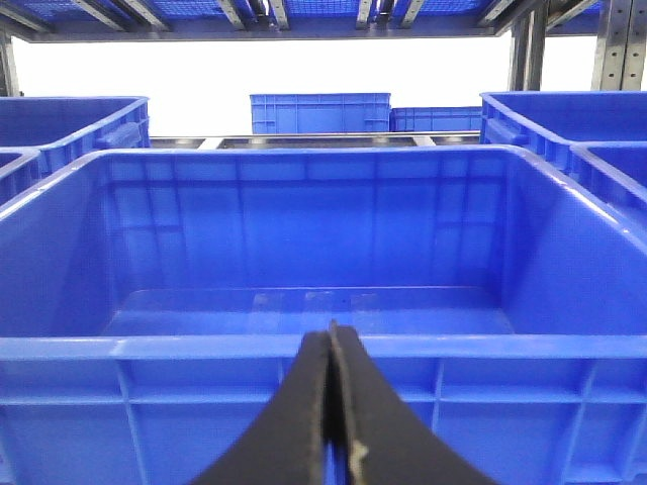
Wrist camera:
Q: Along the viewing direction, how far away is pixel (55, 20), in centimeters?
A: approx. 191.6 cm
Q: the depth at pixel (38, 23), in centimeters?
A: approx. 186.5 cm
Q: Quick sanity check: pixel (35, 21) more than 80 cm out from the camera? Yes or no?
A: yes
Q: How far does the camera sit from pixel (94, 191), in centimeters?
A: approx. 47.5 cm
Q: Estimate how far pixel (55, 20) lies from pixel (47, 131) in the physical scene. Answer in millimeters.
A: approx. 1421 mm
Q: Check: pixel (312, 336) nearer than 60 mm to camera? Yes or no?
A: no
